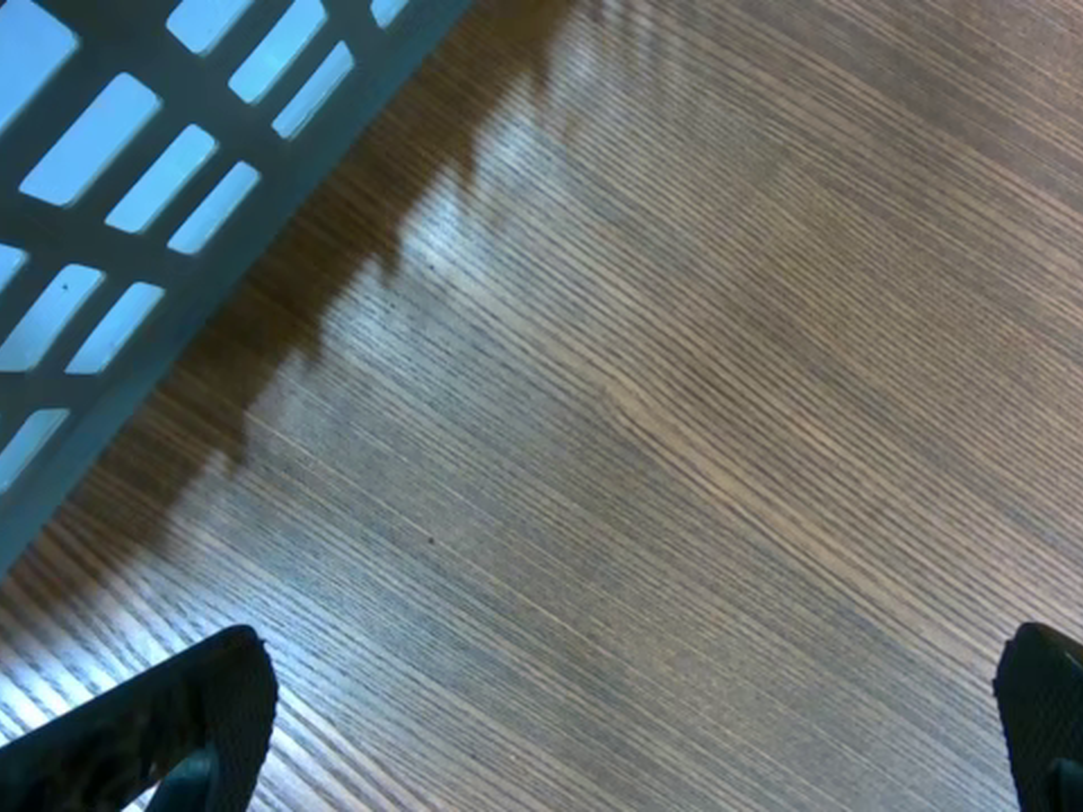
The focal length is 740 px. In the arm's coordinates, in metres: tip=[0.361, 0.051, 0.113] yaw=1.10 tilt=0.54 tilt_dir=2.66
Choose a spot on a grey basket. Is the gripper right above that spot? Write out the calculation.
Grey basket: pixel (138, 125)
Spot straight below the gripper: (634, 557)
Gap right in the image ≈ -0.093 m
Gap up in the image ≈ 0.088 m
Image right, in the arm's axes = (cos(yaw), sin(yaw)) = (cos(1.10), sin(1.10)) = (0.454, 0.891)
Image up, in the arm's axes = (-sin(yaw), cos(yaw)) = (-0.891, 0.454)
Move = gap right × image right + gap up × image up = -0.093 × (0.454, 0.891) + 0.088 × (-0.891, 0.454) = (-0.121, -0.043) m
New position = tip + move = (0.361, 0.051) + (-0.121, -0.043) = (0.240, 0.008) m
Length of the move = √((-0.121)² + (-0.043)²) = 0.128 m
Lined up (within 0.02 m)? 0.128 ≥ 0.02, so no
